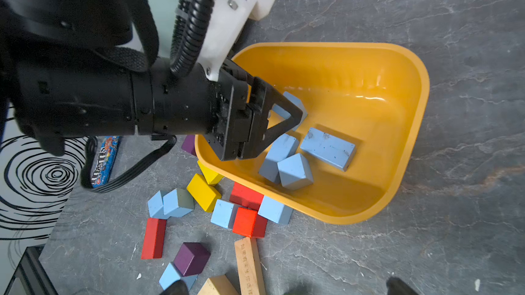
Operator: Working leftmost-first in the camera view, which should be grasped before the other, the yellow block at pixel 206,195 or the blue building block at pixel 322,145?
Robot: the yellow block
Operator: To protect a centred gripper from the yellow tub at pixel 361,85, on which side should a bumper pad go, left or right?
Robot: right
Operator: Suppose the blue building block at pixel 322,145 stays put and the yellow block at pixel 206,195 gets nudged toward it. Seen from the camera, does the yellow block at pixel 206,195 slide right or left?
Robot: right
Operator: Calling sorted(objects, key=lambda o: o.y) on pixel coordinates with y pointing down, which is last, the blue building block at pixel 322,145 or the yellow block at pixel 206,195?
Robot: the yellow block
